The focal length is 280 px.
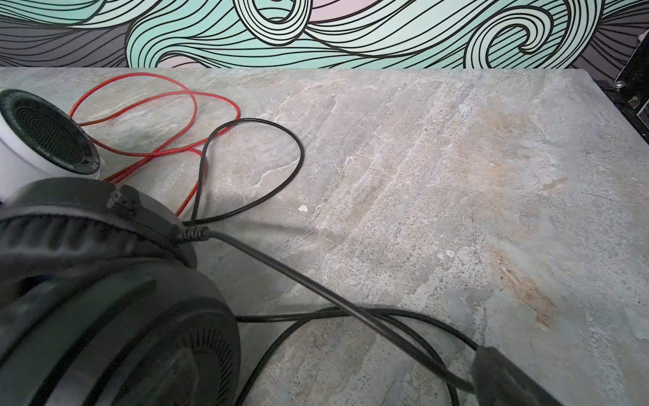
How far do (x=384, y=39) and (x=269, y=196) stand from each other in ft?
0.920

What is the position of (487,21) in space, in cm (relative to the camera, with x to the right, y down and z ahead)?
(20.8, -21.7, 35.2)

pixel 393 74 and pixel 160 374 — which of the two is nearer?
pixel 160 374

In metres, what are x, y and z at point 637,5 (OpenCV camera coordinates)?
(0.358, -0.212, 0.309)

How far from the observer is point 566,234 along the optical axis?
0.209m

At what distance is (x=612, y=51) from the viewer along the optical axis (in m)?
0.342

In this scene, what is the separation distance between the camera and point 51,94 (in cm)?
43.7

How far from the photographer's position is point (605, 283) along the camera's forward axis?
0.183 metres

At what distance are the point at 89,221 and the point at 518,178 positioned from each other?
12.03 inches

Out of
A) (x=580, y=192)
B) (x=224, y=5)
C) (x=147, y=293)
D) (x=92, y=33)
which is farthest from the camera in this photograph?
(x=92, y=33)

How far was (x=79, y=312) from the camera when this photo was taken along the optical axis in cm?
9.6

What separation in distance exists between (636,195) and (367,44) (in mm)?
335

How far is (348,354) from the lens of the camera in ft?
0.566

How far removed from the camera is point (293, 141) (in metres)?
0.314

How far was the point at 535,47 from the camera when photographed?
35.8 cm

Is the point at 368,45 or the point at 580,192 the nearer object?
the point at 580,192

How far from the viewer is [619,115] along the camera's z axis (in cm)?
28.8

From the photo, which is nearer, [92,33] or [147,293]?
[147,293]

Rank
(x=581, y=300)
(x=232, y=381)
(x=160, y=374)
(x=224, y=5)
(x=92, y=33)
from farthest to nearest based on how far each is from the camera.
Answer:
1. (x=92, y=33)
2. (x=224, y=5)
3. (x=581, y=300)
4. (x=232, y=381)
5. (x=160, y=374)

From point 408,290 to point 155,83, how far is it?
1.479 ft

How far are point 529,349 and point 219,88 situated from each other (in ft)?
1.415

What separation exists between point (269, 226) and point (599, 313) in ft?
0.767

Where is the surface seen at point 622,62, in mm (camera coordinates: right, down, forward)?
(382, -169, 347)
